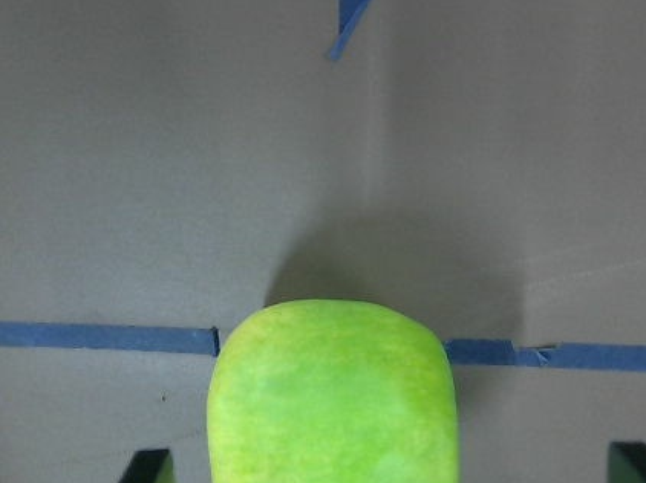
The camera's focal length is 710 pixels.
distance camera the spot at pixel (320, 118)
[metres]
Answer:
approx. 0.219 m
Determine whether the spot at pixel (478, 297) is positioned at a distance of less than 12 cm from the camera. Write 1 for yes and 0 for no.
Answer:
0
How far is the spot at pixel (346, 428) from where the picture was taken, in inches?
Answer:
approx. 7.1 in
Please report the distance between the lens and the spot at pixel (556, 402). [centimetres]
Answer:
approx. 24.5 cm
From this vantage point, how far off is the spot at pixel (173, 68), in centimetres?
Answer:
approx. 21.9 cm
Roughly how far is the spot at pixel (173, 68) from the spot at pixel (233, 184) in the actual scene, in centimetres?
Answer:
approx. 4.1 cm
